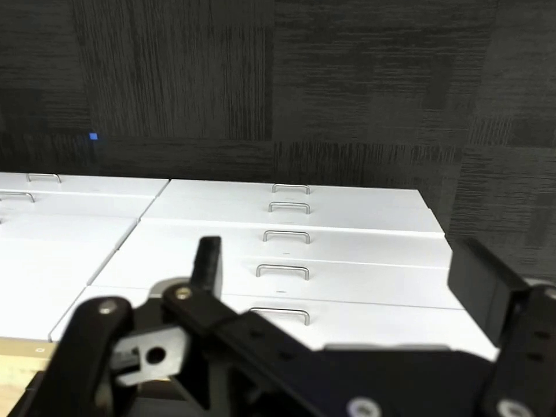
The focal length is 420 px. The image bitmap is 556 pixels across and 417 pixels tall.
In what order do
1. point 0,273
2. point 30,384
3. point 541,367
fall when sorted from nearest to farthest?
point 541,367, point 30,384, point 0,273

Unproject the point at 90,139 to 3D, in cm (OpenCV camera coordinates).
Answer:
(-65.4, -24.1, 145.0)

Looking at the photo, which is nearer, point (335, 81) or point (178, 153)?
point (335, 81)

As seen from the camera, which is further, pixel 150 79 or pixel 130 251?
pixel 150 79

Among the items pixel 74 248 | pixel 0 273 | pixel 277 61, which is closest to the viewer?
pixel 0 273

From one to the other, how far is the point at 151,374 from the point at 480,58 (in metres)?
1.40

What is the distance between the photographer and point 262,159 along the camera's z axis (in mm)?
1442

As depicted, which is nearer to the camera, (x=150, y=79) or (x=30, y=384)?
(x=30, y=384)

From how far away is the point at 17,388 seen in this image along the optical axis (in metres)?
0.71

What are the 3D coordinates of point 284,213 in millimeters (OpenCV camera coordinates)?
(17, 14, 1172)

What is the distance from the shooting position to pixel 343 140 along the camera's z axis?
1397 millimetres

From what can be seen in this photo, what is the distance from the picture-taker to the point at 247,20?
124.9 centimetres

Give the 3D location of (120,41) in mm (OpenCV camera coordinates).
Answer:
(-489, -516, 1298)

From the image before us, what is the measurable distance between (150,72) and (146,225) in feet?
1.76

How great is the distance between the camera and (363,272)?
3.025 ft

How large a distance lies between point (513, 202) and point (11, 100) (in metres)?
1.72

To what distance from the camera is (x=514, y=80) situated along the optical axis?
129.1cm

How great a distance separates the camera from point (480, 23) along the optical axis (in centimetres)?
122.4

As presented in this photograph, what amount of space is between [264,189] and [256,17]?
0.51 meters

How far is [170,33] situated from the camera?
1.28 meters

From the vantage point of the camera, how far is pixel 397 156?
1.41m

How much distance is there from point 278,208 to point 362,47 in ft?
1.77

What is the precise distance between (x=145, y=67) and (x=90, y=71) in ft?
0.61
